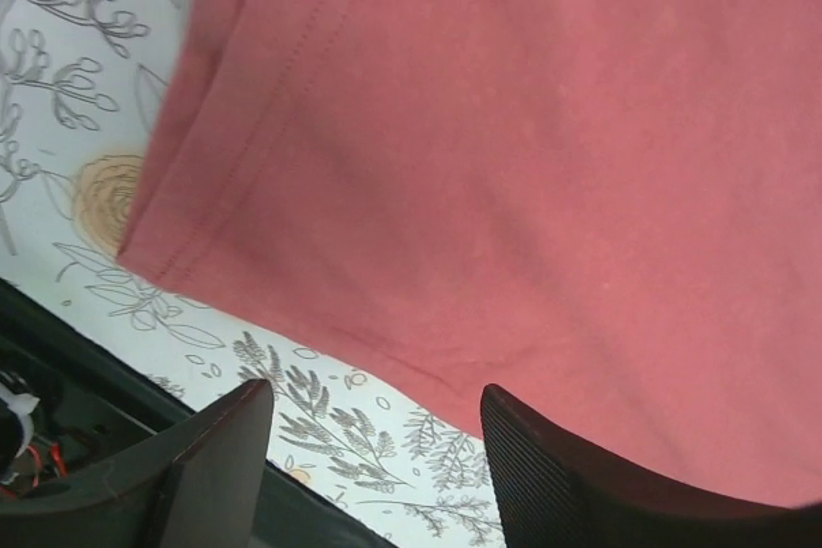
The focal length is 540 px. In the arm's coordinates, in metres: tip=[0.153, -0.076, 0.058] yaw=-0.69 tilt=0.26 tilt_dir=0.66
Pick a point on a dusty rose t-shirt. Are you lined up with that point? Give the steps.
Dusty rose t-shirt: at (554, 200)
Going straight down, the gripper lands at: (365, 307)
Offset right in the image: about 0.058 m
Offset up in the image: about 0.040 m
Image right, in the arm's axes = (cos(yaw), sin(yaw)) = (cos(-0.69), sin(-0.69)) = (0.771, -0.637)
Image up, in the arm's axes = (-sin(yaw), cos(yaw)) = (0.637, 0.771)
Move = offset right * image right + offset up * image up = 0.058 * (0.771, -0.637) + 0.040 * (0.637, 0.771) = (0.070, -0.006) m
Goal = tip + move = (0.153, -0.076) + (0.070, -0.006) = (0.223, -0.082) m
Distance to move = sqrt(0.070^2 + (-0.006)^2) = 0.070 m
Lined up (within 0.02 m)? 0.070 >= 0.02, so no
